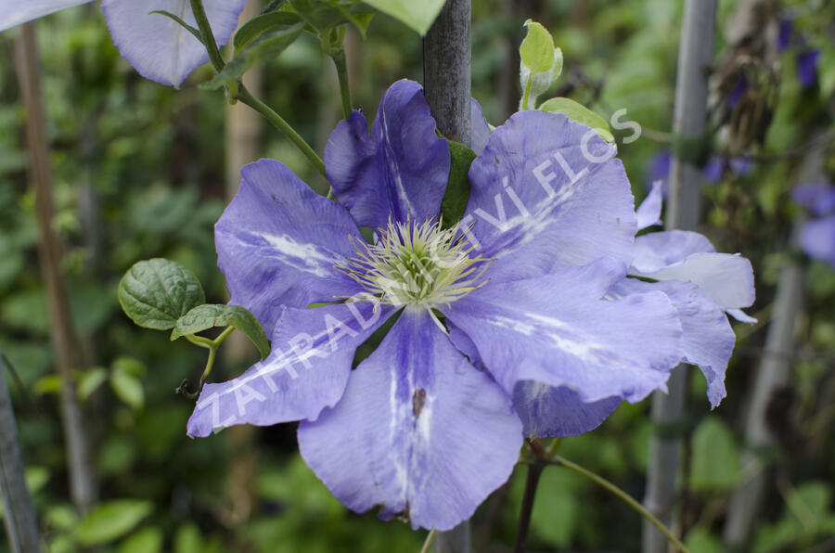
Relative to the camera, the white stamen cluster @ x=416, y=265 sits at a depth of 29 centimeters.
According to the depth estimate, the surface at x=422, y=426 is 25 centimeters from the camera.
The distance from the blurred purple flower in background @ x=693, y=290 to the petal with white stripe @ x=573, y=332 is 4 centimeters.
